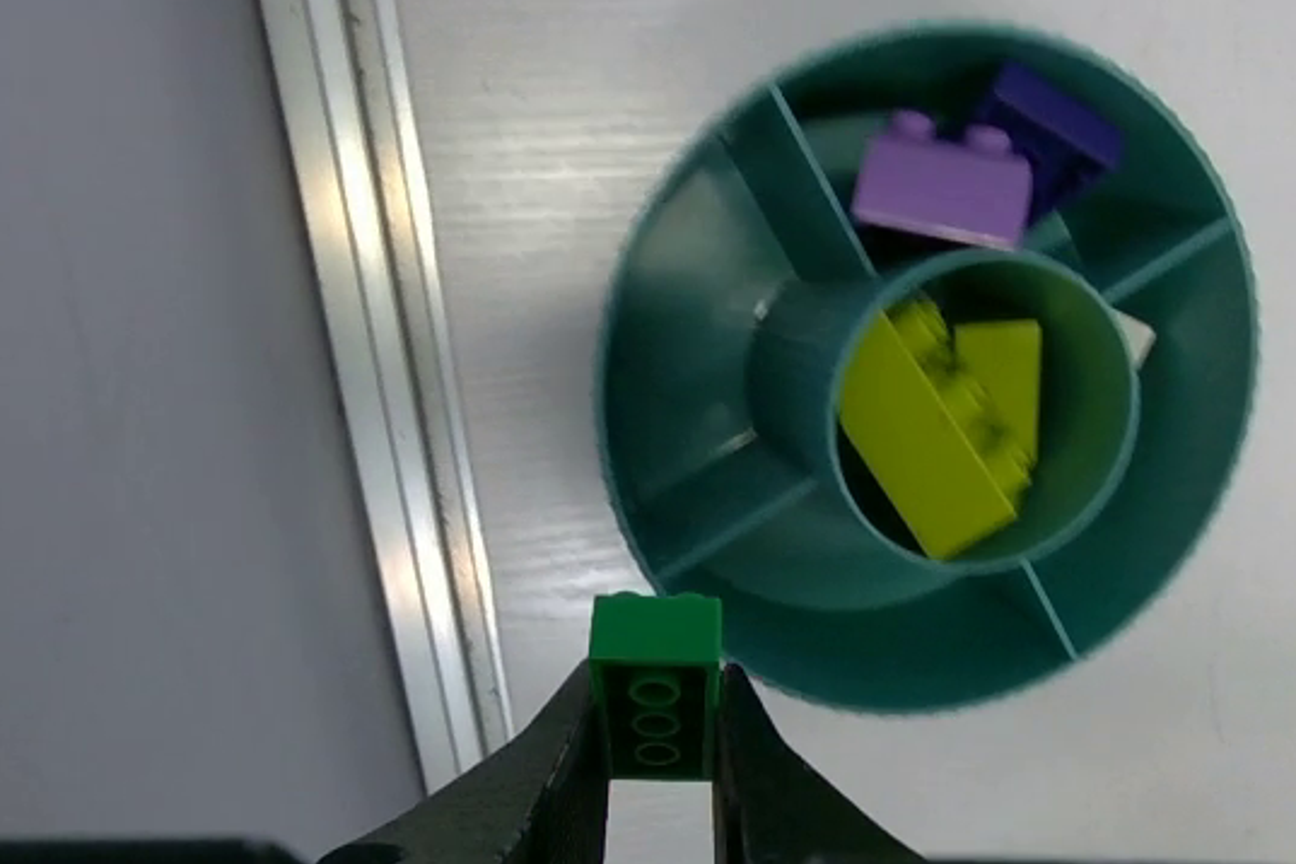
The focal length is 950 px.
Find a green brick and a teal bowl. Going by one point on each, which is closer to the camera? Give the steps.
Green brick: pixel (652, 645), depth ≈ 12.3 cm
Teal bowl: pixel (749, 288), depth ≈ 26.0 cm
Compare the depths: 12.3 < 26.0
Answer: green brick
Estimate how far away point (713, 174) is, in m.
0.25
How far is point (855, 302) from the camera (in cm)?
18.4
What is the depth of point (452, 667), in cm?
32.7
